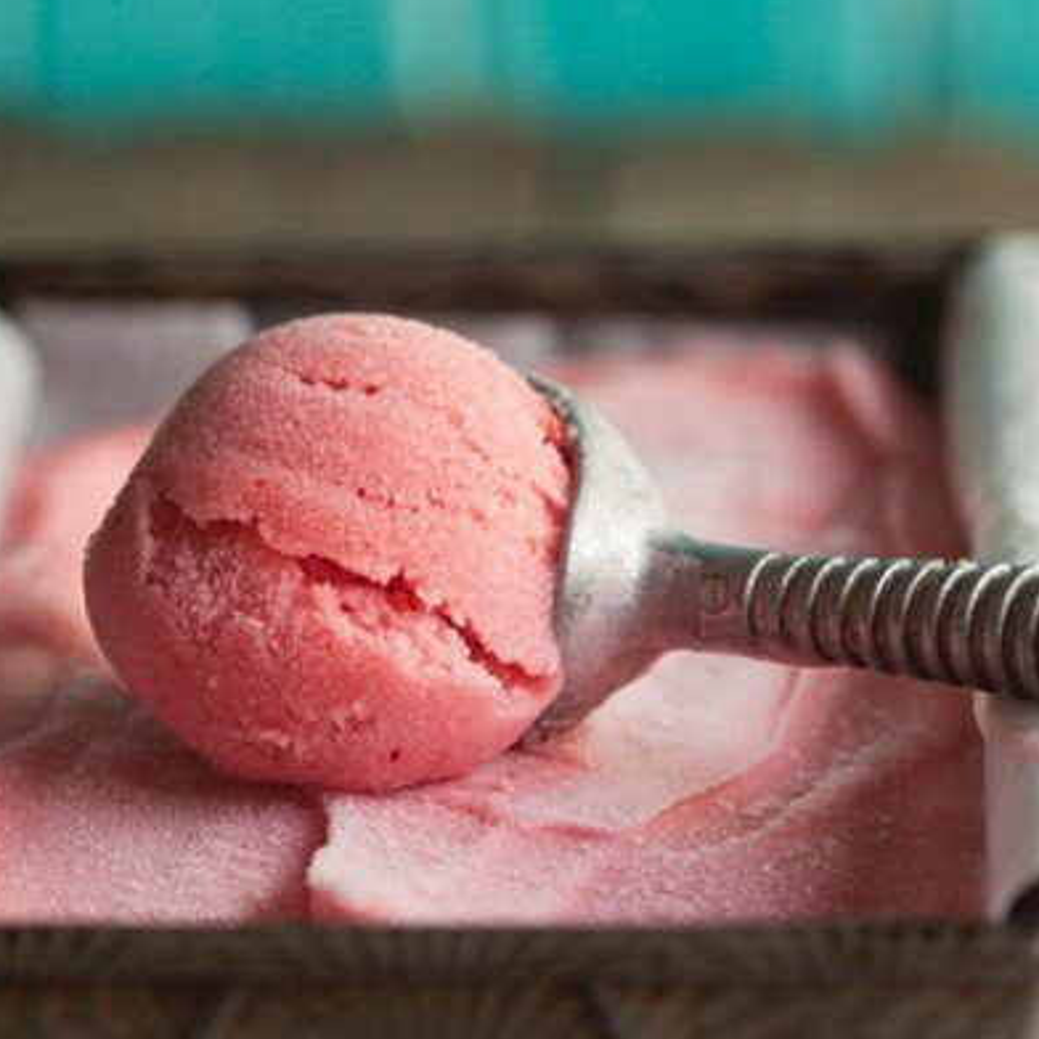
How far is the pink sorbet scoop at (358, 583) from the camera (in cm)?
49.3
